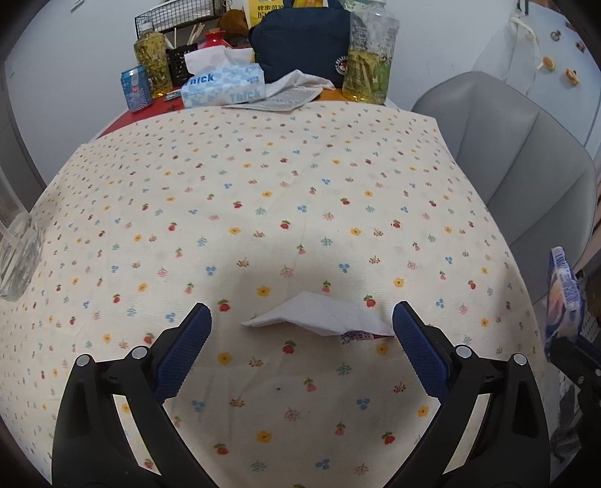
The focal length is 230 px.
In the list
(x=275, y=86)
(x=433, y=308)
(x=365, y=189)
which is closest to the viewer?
(x=433, y=308)

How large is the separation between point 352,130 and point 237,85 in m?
0.19

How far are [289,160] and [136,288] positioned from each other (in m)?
0.18

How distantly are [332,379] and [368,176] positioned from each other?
178 mm

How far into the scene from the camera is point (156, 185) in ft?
0.65

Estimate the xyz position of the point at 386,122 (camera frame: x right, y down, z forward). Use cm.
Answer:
(13.0, -17.8, 29.8)

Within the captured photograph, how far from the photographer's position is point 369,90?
33.8cm

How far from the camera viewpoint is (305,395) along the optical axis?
0.331 feet

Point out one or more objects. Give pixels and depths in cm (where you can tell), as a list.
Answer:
- blue-and-white tissue box [223,85]: 28.8 cm
- navy fabric bag [304,38]
- clear glass vessel [18,251]
- worktop [262,180]: 20.1 cm
- black wire basket [176,14]
- crumpled white paper scrap [319,313]: 12.3 cm

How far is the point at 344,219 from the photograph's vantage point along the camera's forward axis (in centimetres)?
17.6

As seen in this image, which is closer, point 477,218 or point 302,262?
point 302,262

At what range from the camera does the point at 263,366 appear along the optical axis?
4.32 inches

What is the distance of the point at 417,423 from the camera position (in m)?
0.09

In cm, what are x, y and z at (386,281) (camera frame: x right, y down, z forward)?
(5.7, 2.7, 14.4)

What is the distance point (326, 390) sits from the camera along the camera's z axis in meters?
0.10

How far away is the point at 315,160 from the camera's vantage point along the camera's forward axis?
22.2 cm

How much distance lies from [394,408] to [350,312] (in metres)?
0.07

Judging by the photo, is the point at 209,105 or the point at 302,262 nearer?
the point at 302,262
